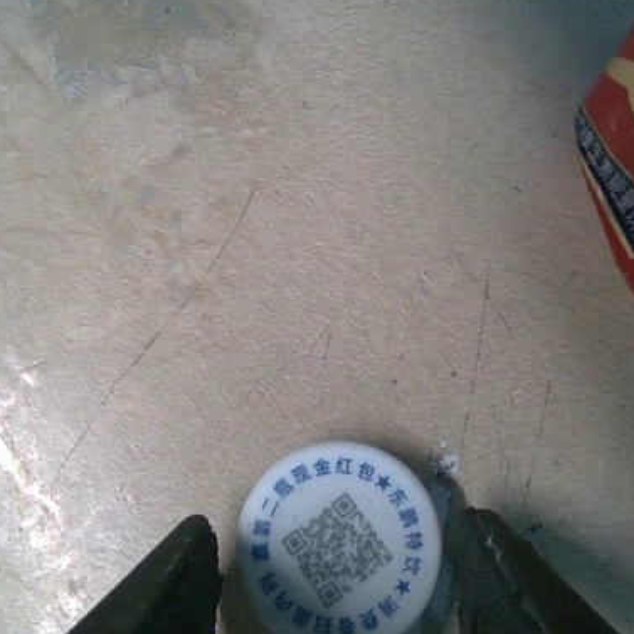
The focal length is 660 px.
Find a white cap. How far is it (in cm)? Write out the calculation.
Position in the image: (338, 537)
Edges: (246, 580), (436, 517)
Size in the image = sqrt((436 - 246)^2 + (580 - 517)^2) = 200 px
Actual size ≈ 2.8 cm
Distance = focal length * actual size / size in the image = 660 * 2.8 / 200 = 9.2 cm
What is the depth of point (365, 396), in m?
0.108
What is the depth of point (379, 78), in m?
0.122
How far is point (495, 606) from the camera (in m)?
0.076
